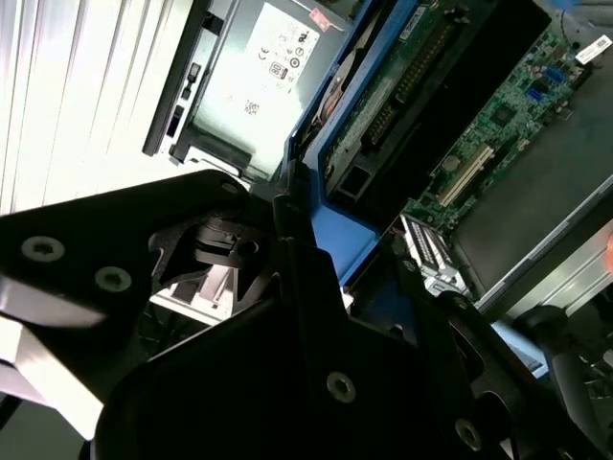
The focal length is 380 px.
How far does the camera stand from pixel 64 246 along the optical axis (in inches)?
2.70

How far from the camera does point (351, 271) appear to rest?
0.14 m

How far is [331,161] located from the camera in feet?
0.48

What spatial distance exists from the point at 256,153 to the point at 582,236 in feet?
0.93

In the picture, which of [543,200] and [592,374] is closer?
[543,200]

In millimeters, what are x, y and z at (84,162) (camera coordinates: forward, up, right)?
(487, 85, -286)

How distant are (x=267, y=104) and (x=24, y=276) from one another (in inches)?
9.76

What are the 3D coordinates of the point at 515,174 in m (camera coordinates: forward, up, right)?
(0.430, 0.061, 0.241)

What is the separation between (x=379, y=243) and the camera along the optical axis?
136 mm

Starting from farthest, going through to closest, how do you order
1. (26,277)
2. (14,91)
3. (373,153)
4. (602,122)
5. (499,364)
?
(14,91), (602,122), (373,153), (499,364), (26,277)

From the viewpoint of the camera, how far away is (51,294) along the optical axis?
61 mm

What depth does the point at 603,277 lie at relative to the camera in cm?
54.5

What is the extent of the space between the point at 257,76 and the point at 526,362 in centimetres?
61.4

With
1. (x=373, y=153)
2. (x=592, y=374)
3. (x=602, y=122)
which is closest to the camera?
(x=373, y=153)

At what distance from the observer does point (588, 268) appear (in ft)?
1.77

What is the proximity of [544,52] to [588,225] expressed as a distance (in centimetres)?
19.4

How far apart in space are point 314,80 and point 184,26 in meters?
0.10

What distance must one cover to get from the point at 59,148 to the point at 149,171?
4.54 inches

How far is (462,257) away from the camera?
44.7 centimetres

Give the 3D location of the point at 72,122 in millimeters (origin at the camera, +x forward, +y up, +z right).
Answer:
(459, 130, -285)

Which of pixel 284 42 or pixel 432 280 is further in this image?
pixel 432 280

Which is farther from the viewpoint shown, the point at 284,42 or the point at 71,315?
the point at 284,42

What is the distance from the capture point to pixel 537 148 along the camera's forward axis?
41.8 cm
